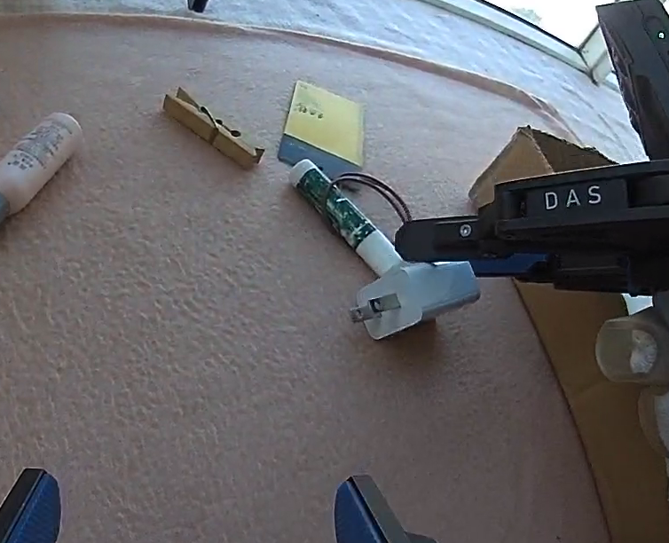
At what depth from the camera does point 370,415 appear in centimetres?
22.1

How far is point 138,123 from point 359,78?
199 mm

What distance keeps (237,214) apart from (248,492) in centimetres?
13.0

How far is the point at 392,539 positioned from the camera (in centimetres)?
8.8

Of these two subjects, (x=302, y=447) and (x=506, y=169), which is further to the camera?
(x=506, y=169)

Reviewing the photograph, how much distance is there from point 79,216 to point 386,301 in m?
0.135

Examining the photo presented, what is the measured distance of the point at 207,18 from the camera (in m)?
0.368

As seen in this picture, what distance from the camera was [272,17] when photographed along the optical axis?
0.417 metres

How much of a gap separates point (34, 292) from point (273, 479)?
113mm

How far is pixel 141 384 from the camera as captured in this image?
0.180m

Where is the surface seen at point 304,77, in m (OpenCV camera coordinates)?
(-0.015, -0.134, 0.364)

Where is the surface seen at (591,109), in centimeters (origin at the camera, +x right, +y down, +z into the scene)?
(41.4, -25.7, 76.9)

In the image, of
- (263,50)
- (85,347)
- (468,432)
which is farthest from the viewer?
(263,50)

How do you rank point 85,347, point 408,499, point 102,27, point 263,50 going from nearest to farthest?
point 85,347
point 408,499
point 102,27
point 263,50

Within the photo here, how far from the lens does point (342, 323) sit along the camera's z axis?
24.3 centimetres

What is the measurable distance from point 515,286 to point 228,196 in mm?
186

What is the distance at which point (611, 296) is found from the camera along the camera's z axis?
26.8cm

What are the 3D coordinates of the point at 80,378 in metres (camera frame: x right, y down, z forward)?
(-0.086, 0.036, 0.170)

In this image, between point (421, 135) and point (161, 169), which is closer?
point (161, 169)

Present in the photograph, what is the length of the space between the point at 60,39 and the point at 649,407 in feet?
1.163

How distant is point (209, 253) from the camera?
0.757 ft

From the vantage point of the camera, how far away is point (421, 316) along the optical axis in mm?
232

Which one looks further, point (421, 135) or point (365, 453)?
point (421, 135)
